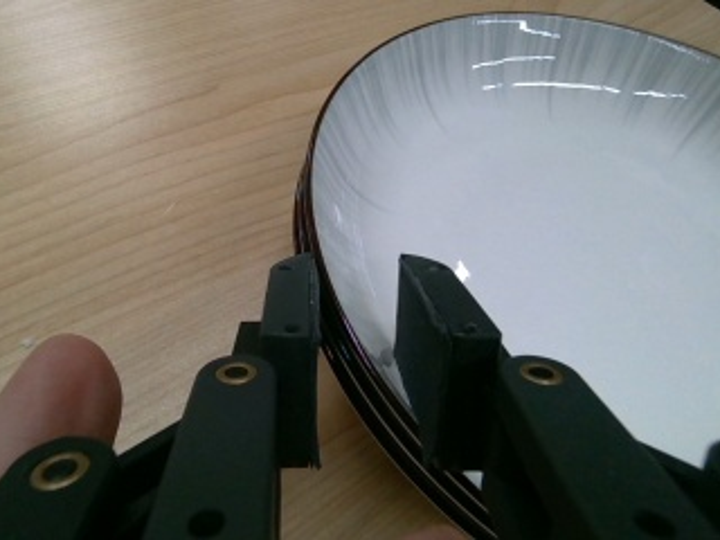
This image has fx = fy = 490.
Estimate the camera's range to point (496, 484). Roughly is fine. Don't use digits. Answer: seventy-one millimetres
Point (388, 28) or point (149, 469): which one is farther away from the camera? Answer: point (388, 28)
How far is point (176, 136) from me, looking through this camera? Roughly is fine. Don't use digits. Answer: one hundred seventy-six millimetres
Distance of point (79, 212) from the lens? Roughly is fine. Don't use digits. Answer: one hundred fifty millimetres
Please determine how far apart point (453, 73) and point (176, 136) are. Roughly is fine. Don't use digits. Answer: one hundred two millimetres
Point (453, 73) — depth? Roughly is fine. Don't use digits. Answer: one hundred seventy-one millimetres
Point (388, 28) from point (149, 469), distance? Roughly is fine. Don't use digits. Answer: two hundred forty millimetres
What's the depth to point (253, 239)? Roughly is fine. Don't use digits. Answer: one hundred fifty-nine millimetres
